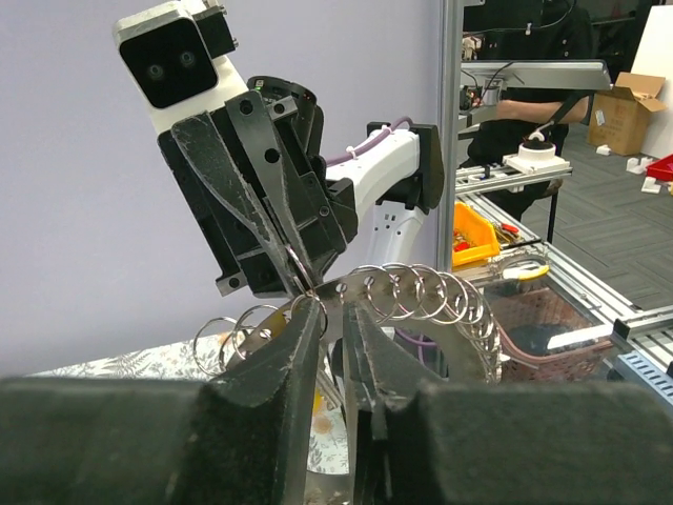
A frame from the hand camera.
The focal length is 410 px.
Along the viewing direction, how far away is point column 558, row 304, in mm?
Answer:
822 mm
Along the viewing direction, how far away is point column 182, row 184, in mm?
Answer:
221 mm
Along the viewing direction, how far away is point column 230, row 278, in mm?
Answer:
235 mm
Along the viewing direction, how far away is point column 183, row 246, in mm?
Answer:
789 mm
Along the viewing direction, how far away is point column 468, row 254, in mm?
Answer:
941 mm
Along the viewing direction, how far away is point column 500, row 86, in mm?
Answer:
946 mm
